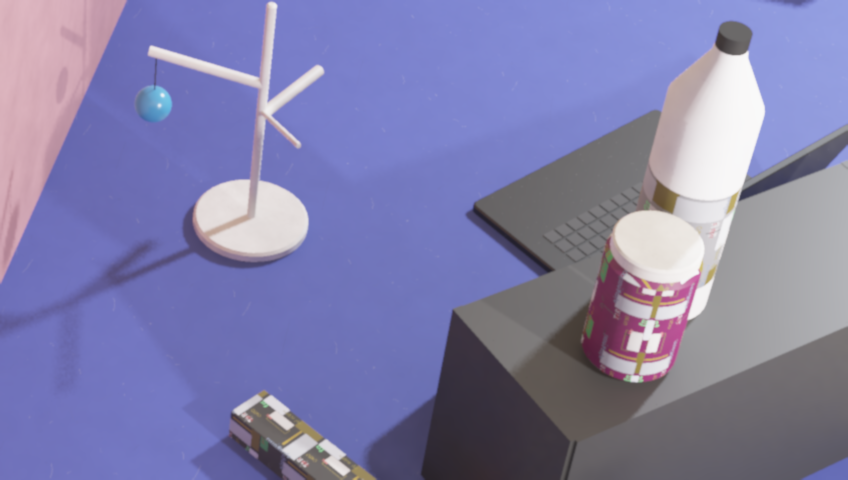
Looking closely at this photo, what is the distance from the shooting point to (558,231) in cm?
235.3

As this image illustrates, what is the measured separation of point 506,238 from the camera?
2347mm

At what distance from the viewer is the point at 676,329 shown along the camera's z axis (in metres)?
1.83

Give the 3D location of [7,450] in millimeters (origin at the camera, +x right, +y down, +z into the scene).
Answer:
(-413, 209, 2020)

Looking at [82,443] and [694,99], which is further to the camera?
[82,443]

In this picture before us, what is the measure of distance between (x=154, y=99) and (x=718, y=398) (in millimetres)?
699

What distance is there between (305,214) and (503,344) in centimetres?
49.7

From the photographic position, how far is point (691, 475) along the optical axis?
77.80 inches

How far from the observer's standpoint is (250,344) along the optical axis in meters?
2.17

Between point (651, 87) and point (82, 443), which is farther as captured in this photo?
point (651, 87)

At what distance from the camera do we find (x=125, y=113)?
2430 millimetres

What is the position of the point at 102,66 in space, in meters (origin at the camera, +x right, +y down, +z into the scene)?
(-0.393, -0.212, 2.491)

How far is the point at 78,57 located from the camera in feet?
7.77

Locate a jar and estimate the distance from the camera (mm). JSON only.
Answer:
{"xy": [643, 296], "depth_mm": 1791}

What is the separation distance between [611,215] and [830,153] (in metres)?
0.26

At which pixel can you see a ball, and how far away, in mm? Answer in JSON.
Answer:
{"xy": [152, 104], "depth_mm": 2188}

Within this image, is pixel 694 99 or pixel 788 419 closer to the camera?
pixel 694 99

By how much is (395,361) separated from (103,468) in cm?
34.4

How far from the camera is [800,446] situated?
207.7cm
